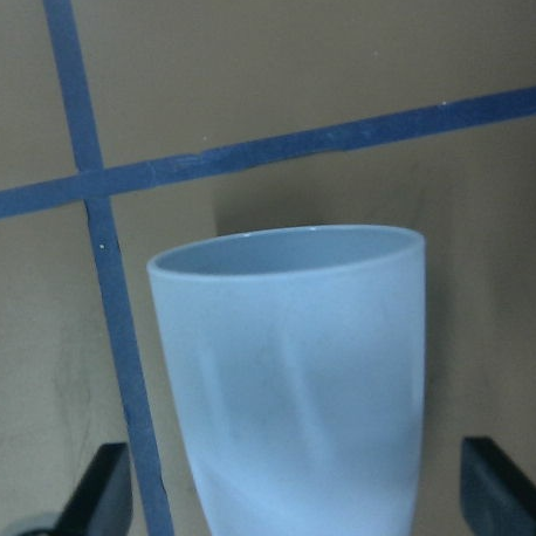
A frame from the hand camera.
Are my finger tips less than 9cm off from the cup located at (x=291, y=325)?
yep
